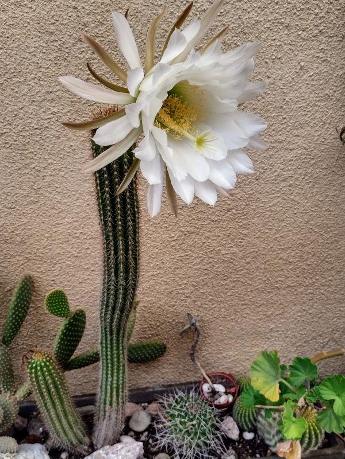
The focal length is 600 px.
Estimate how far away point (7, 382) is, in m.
0.73
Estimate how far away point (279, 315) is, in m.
0.85
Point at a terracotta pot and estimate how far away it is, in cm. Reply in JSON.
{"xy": [228, 391], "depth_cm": 83.6}
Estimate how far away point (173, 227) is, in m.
0.77
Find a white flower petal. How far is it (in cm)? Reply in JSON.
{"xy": [95, 92], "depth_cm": 52.2}
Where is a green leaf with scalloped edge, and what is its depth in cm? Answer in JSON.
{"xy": [267, 374], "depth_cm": 68.9}
